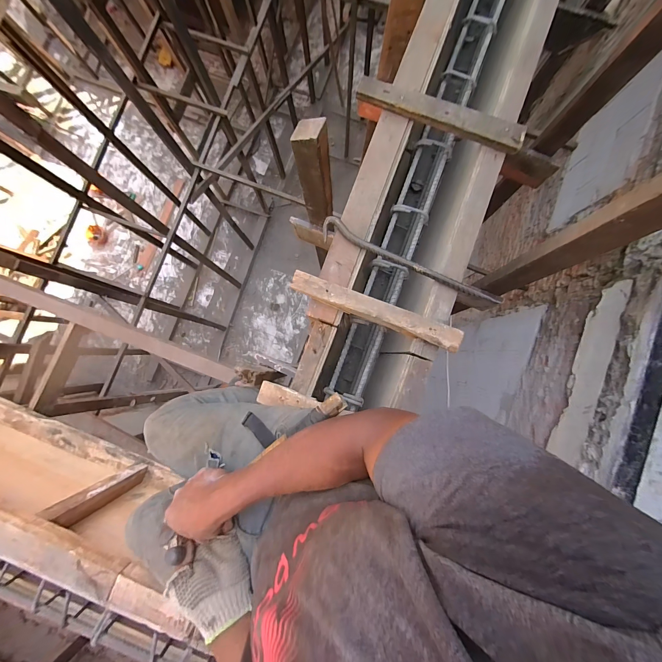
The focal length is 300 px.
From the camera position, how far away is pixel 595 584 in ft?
0.379

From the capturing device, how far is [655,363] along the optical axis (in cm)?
98.6

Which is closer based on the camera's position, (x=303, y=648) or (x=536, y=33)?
(x=303, y=648)

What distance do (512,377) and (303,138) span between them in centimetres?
182.4

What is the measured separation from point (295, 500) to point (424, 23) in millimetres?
954

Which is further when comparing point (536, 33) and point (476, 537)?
point (536, 33)

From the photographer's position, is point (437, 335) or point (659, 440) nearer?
point (437, 335)

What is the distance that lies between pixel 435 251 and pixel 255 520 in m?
0.650

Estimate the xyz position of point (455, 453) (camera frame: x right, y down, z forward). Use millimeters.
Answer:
(93, 92, 225)

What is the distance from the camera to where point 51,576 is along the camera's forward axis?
1.928 ft

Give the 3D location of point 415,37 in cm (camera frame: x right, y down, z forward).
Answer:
(18.2, -63.1, 64.5)

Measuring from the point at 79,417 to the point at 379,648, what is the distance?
254.7cm

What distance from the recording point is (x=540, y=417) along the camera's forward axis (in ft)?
4.816

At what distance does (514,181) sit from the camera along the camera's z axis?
1.172m

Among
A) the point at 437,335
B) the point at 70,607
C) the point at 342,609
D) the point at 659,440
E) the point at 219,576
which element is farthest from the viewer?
the point at 659,440

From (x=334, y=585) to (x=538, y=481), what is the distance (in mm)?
150

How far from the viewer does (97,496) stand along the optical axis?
2.560ft

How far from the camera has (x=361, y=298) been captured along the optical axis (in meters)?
0.588

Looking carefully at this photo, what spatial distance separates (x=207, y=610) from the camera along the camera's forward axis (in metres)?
0.398

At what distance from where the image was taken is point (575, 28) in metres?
1.120

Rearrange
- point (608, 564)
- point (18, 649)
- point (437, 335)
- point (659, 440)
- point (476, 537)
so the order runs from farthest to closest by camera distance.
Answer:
point (18, 649) → point (659, 440) → point (437, 335) → point (476, 537) → point (608, 564)

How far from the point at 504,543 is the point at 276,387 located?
0.499 metres

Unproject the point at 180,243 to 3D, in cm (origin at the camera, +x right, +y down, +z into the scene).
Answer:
(-127.2, -73.7, 254.2)
